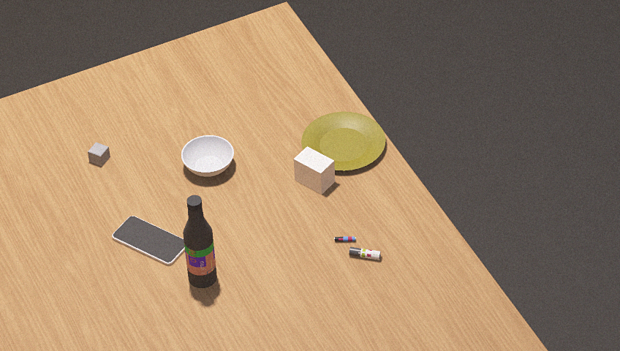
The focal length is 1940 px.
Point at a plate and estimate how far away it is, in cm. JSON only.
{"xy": [345, 139], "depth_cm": 430.1}
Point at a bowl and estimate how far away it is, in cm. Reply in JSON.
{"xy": [208, 155], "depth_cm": 427.9}
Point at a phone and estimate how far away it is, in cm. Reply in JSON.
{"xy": [150, 240], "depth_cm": 410.1}
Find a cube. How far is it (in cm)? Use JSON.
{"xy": [99, 154], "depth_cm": 425.1}
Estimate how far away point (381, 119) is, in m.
5.301
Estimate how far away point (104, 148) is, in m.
4.265
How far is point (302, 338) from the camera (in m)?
3.908
